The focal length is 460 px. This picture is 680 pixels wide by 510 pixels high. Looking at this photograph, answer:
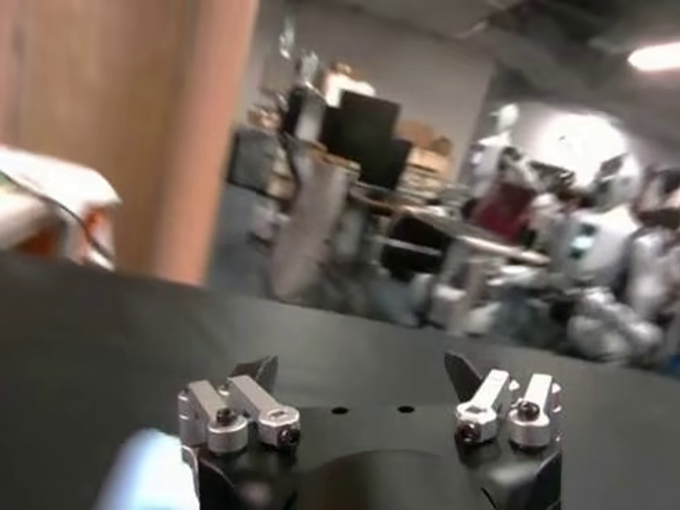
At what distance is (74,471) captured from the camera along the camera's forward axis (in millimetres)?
281

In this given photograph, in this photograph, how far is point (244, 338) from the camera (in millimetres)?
475

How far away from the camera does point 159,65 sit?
159.5 cm

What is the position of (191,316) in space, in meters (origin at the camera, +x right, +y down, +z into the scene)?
(-0.165, 0.069, 0.510)

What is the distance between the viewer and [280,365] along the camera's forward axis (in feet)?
1.41

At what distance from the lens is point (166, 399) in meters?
0.36

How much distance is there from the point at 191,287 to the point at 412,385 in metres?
0.32

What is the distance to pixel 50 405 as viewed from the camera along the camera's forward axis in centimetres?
33.9

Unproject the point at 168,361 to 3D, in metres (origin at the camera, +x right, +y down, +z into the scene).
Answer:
(-0.158, 0.097, 0.418)

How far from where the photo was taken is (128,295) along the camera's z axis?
0.54 meters

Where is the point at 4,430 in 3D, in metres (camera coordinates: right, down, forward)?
(-0.228, 0.119, 0.309)

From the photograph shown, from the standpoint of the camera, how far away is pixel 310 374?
1.378 feet

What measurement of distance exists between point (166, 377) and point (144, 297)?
18.7 centimetres

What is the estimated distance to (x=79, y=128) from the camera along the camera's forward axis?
64.84 inches
